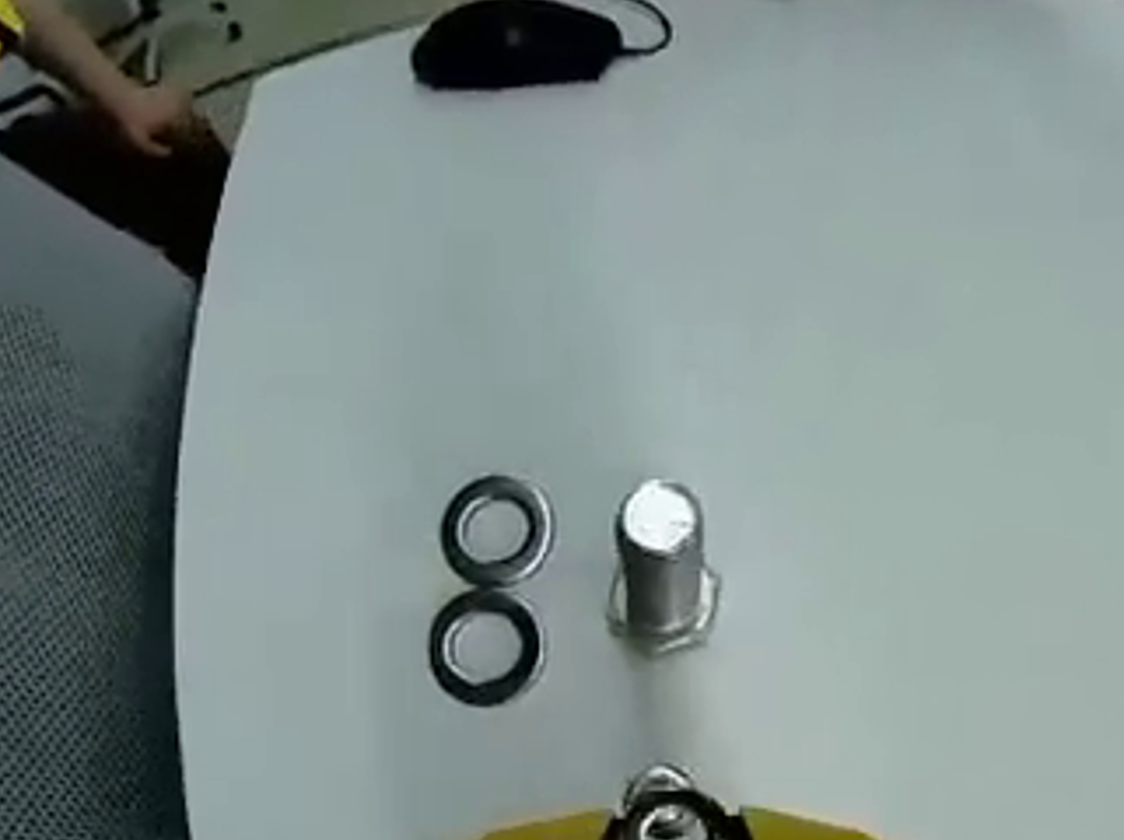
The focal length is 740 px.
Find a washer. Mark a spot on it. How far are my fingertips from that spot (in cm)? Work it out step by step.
Where the fingertips would meet: pixel (711, 799), depth ≈ 12.8 cm
Washer: pixel (495, 488), depth ≈ 23.5 cm
Forward = object depth - fingertip depth = 23.5 - 12.8 = 10.7 cm
Right of the fingertips ≈ -6.1 cm
Down from the fingertips ≈ -5.8 cm
Straight-line distance = √(forward² + right² + down²) = √(10.7² + (-6.1)² + (-5.8)²) = 13.6 cm
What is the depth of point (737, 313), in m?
0.265
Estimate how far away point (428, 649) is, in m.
0.213
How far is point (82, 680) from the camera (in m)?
0.201
